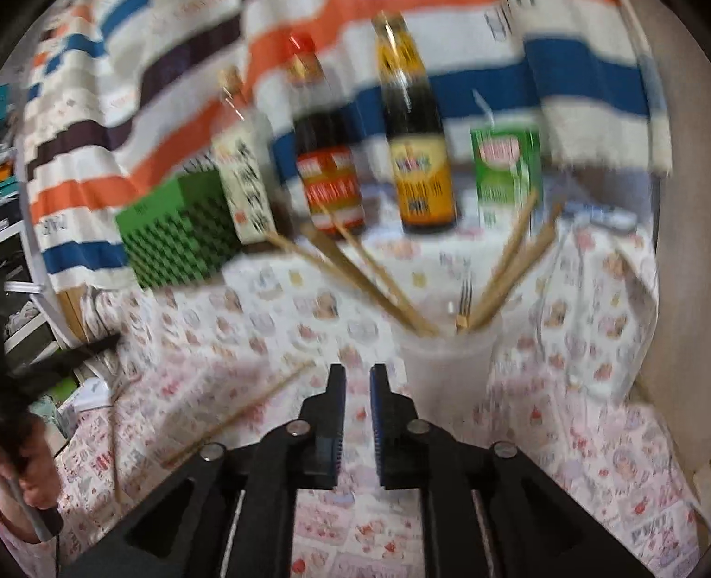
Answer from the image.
camera-to-spot at pixel 202,142 distance: 14.3 inches.
camera-to-spot at pixel 191,99 distance: 11.7 inches.
camera-to-spot at pixel 352,215 distance: 12.0 inches.
camera-to-spot at pixel 580,178 distance: 10.9 inches.
camera-to-spot at pixel 415,460 distance: 2.5 inches.
camera-to-spot at pixel 587,206 distance: 9.4 inches.
